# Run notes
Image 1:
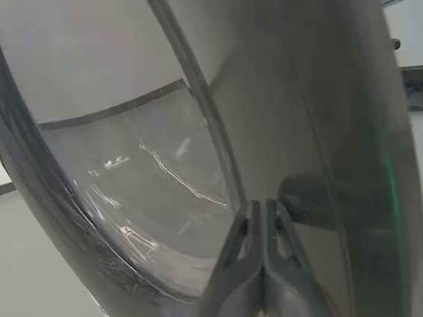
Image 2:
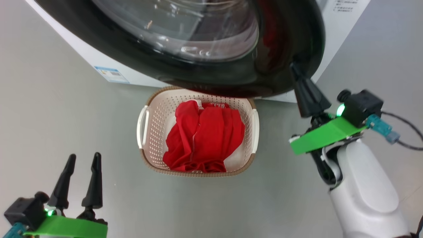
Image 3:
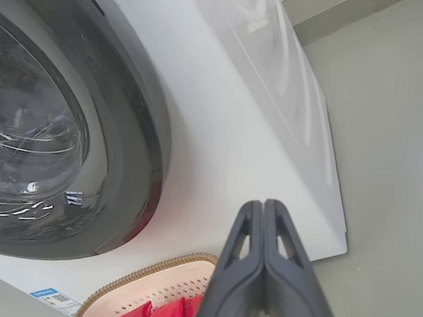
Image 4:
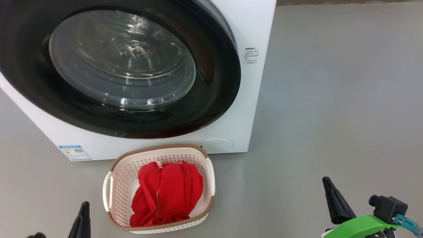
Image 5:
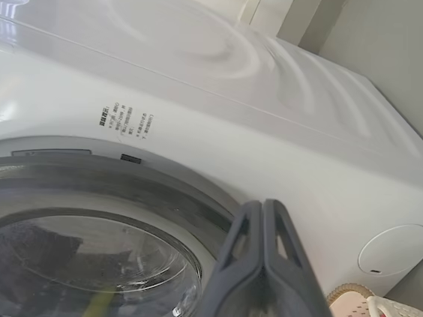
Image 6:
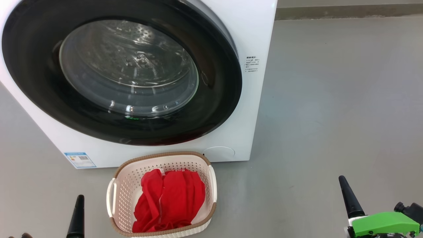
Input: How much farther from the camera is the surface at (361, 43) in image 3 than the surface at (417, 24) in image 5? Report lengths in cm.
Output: 24.7 centimeters.
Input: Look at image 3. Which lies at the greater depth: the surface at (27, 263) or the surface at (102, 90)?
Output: The surface at (27, 263).
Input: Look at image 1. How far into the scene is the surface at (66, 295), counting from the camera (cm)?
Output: 82.4 centimeters.
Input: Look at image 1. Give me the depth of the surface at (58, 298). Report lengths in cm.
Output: 82.2 centimeters.
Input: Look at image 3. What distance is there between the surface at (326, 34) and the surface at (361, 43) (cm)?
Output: 13.0 centimeters.
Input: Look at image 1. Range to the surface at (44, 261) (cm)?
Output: 96.6 centimeters.
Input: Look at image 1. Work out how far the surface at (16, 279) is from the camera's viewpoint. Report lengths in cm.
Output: 93.4 centimeters.
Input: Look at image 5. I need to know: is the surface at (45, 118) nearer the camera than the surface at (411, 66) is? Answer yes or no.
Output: Yes.
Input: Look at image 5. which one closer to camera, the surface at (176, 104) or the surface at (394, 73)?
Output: The surface at (176, 104).
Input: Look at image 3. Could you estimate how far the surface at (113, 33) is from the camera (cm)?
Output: 29.2 centimeters.
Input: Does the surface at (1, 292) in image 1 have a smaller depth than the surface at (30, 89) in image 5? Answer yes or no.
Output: No.
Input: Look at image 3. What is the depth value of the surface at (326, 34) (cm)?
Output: 101.0 centimeters.
